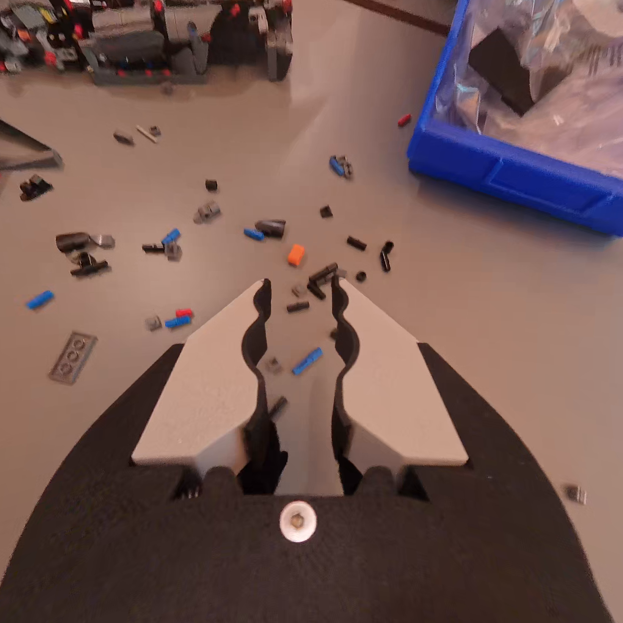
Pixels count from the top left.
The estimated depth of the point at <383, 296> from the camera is 23.0 cm.
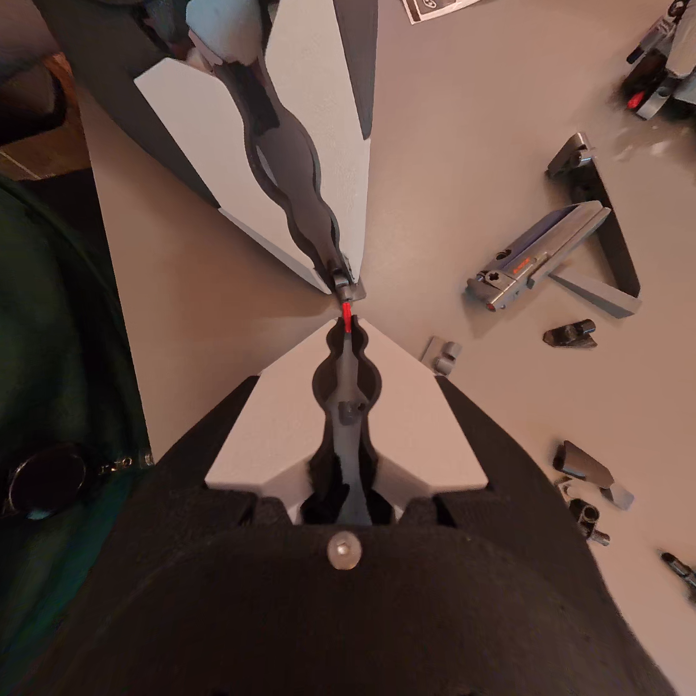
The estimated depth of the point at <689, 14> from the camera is 14.4 cm.
